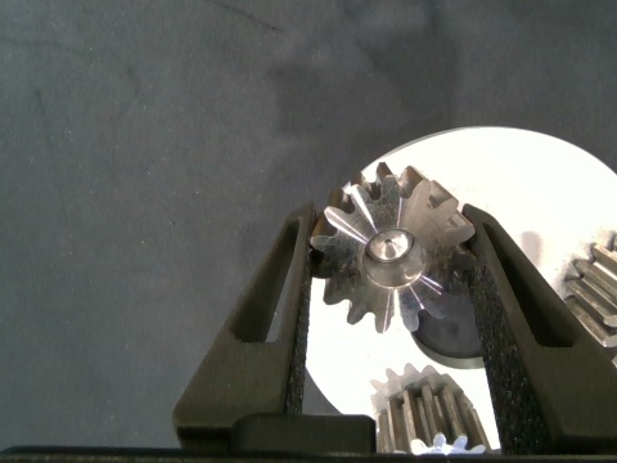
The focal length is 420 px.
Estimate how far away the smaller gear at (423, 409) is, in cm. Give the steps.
True size ≈ 3.8 cm
Opposite edges: (374, 409), (473, 409)
Apparent size = 473 − 374 = 99 px
Distance from the camera = focal length × true size / apparent size = 420 × 3.8 / 99 = 16.1 cm
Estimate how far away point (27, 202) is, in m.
0.149
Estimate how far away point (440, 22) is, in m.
0.134
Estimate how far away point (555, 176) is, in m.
0.142
